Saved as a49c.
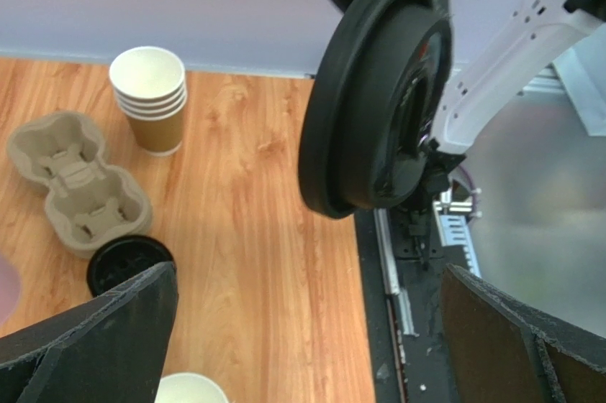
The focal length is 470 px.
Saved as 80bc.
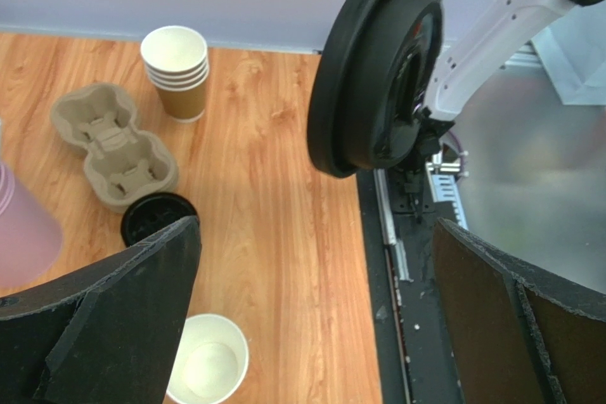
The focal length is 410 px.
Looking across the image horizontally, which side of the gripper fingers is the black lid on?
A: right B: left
B
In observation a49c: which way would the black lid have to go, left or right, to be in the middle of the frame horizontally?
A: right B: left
A
